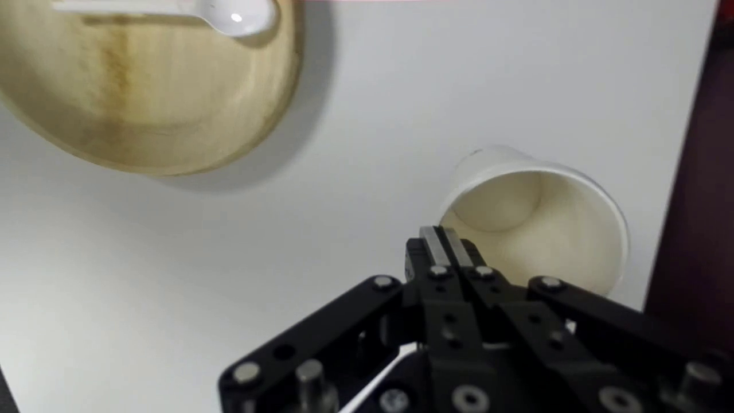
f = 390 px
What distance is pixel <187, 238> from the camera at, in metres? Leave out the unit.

0.409

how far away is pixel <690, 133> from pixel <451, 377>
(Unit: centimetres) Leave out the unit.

55.9

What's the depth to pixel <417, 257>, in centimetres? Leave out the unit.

14.3

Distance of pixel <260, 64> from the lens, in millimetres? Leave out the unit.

324

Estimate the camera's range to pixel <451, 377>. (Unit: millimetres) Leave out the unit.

77

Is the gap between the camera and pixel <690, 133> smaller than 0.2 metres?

No.

